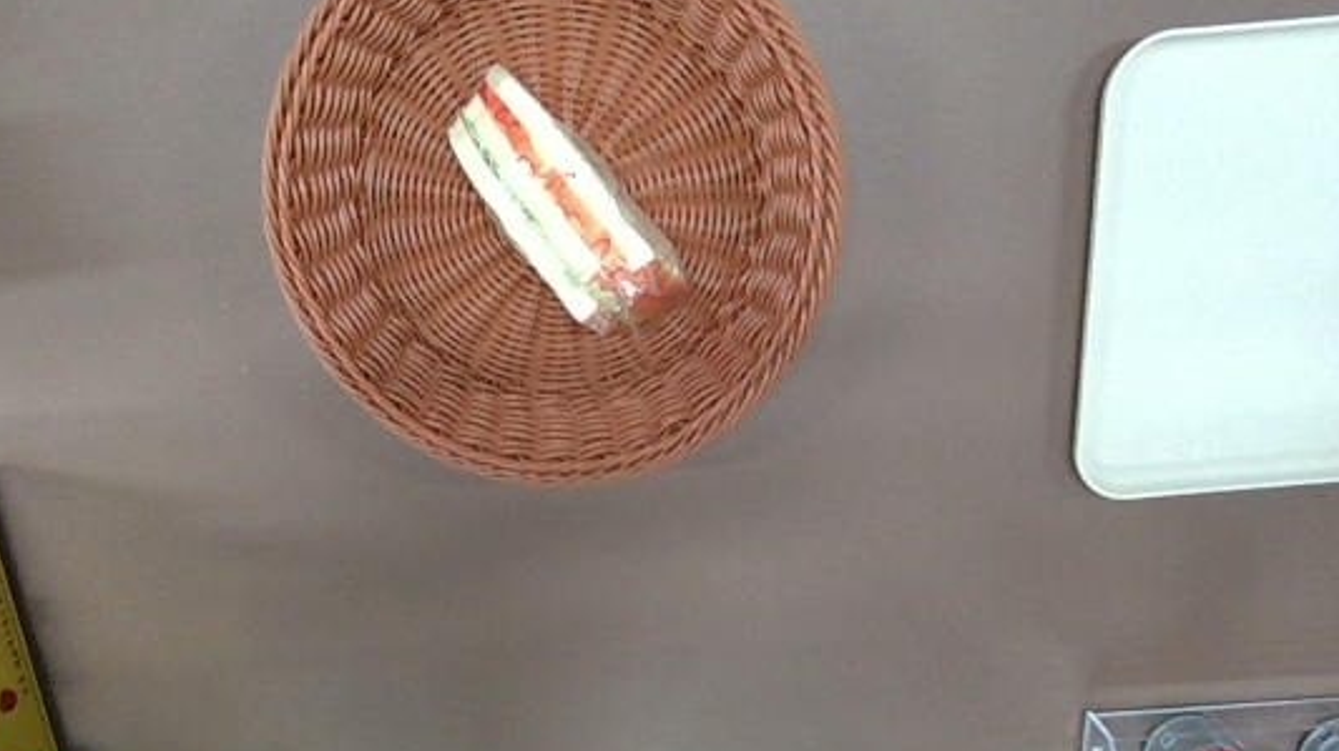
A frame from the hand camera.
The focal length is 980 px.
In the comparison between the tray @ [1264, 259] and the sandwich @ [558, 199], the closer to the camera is the sandwich.
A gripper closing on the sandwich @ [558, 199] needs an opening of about 53 millimetres.
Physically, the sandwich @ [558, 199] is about 149 millimetres in length.
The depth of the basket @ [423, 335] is 555 millimetres.
